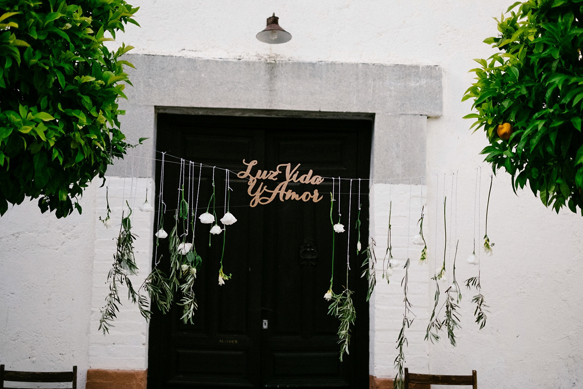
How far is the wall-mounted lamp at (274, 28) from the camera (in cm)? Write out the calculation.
Edge pixels: (267, 18), (287, 42)
Actual size: about 23.7 cm
Size in the image = sqrt((287 - 267)^2 + (42 - 18)^2) = 31 px
Focal length: about 500 px
Depth = focal length * actual size / size in the image = 500 * 23.7 / 31 = 382.3 cm
